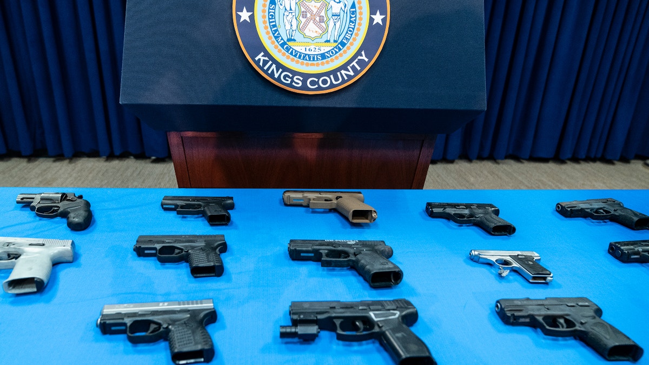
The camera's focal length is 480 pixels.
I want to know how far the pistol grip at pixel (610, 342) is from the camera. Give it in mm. roughly 589 millimeters
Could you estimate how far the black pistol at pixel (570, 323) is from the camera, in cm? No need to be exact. roughly 64 centimeters
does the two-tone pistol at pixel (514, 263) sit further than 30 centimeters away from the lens yes
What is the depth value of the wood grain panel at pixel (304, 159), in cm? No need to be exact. roughly 101 centimeters
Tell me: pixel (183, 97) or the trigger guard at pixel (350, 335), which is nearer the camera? the trigger guard at pixel (350, 335)
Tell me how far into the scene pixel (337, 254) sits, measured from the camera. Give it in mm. roughly 745 millimeters
